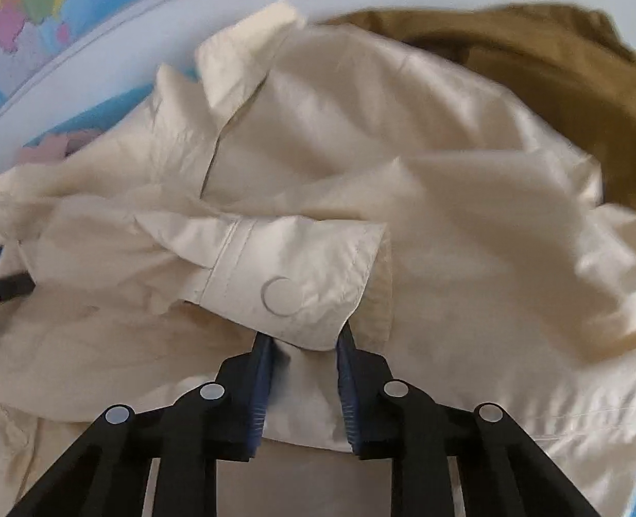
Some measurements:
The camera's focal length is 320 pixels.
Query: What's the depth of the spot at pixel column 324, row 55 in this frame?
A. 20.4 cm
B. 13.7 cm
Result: B.
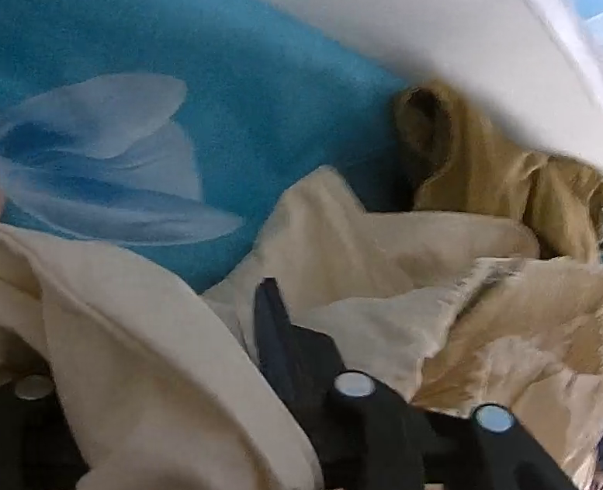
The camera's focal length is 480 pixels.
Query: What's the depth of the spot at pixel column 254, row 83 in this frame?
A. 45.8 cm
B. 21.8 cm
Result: B.
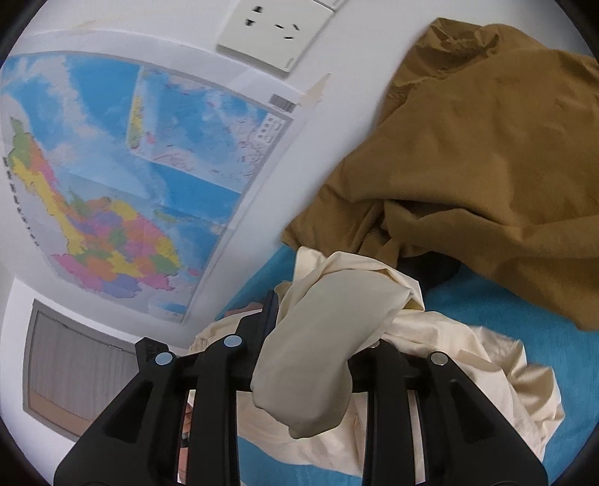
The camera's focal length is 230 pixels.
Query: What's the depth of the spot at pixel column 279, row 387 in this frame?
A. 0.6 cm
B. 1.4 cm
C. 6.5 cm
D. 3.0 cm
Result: C.
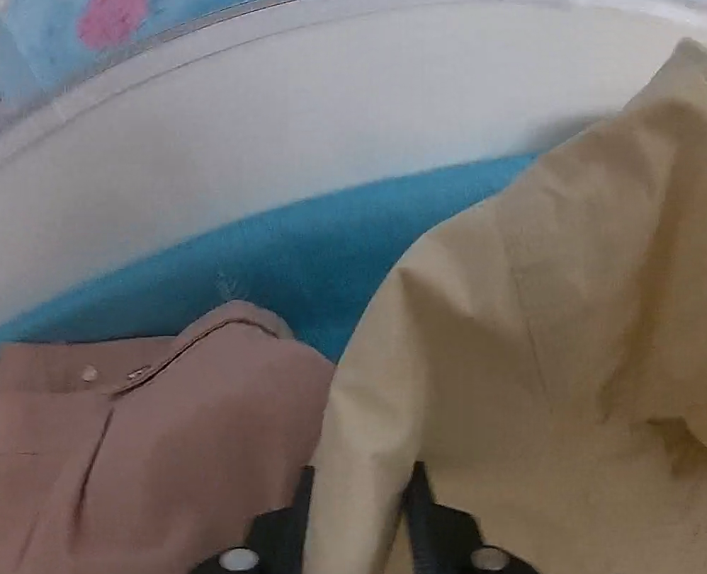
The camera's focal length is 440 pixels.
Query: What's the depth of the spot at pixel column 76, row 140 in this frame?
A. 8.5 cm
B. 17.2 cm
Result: B.
